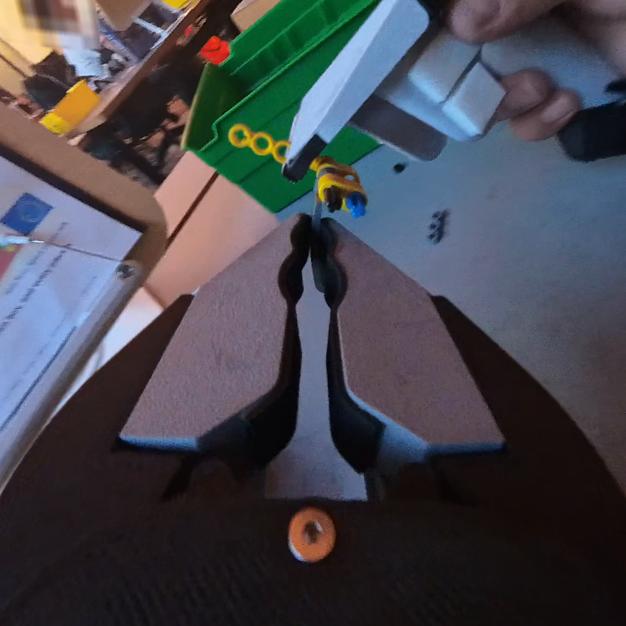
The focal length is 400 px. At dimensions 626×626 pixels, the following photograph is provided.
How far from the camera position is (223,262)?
0.380 m

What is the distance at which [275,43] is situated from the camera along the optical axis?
408 millimetres

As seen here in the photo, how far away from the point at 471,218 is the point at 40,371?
1.031 ft

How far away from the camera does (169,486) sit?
0.207 ft

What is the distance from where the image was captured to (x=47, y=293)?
0.305m

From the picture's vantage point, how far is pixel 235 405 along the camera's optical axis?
0.073 metres

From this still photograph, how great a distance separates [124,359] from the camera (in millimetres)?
81

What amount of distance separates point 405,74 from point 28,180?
32.3cm

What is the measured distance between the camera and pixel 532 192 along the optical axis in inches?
8.48

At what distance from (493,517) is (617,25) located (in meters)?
0.186

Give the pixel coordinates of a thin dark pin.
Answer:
(319, 263)

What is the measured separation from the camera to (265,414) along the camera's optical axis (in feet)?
0.238

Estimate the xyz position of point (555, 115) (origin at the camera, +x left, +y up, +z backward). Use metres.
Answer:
(-0.105, 0.087, -0.160)

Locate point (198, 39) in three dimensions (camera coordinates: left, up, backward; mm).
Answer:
(543, 1310, -1712)
